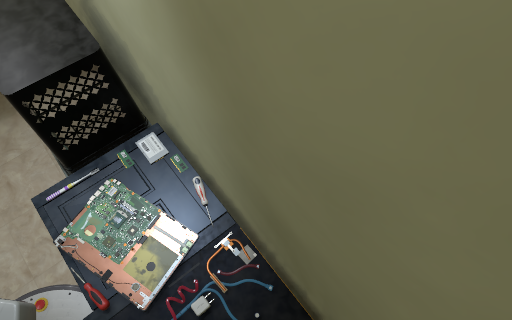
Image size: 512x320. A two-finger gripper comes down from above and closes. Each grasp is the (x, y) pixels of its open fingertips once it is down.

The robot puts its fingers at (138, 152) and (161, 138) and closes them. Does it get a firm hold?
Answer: Yes

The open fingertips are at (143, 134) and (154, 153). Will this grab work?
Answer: No

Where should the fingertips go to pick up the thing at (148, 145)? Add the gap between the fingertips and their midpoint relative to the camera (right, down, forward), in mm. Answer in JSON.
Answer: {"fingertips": [[140, 155], [163, 140]], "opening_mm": 90, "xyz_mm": [-348, -40, 1177]}

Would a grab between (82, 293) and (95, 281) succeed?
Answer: Yes

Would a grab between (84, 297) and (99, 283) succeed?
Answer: Yes

